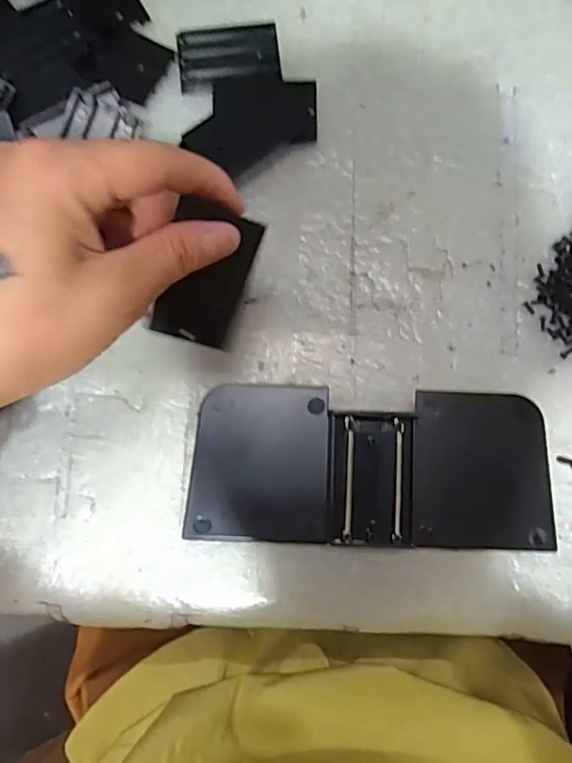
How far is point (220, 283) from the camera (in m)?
0.225
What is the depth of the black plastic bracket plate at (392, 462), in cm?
26.0
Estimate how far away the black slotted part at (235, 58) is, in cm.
30.2
